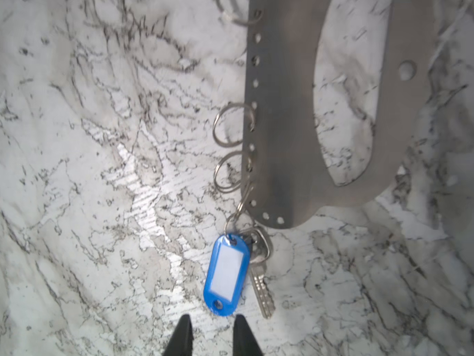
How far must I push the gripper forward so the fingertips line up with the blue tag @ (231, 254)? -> 42 millimetres
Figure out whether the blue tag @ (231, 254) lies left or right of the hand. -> right
